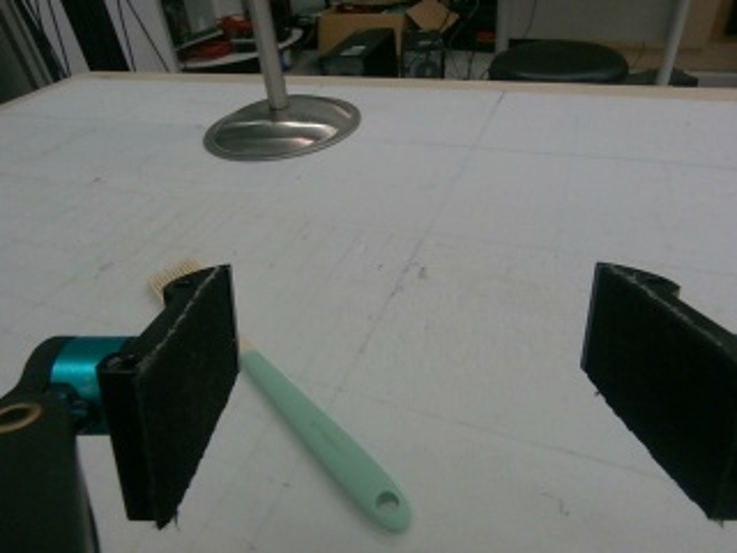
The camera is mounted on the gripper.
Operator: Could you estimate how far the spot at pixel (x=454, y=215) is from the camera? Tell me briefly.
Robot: The distance between the lens and the spot at pixel (x=454, y=215) is 32.2 cm.
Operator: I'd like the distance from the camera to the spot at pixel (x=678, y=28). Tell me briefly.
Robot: The camera sees the spot at pixel (x=678, y=28) at a depth of 165.4 cm.
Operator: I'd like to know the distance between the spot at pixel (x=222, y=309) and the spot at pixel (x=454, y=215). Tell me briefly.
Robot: distance from the spot at pixel (x=222, y=309) to the spot at pixel (x=454, y=215) is roughly 24.7 cm
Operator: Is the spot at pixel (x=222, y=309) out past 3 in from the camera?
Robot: Yes
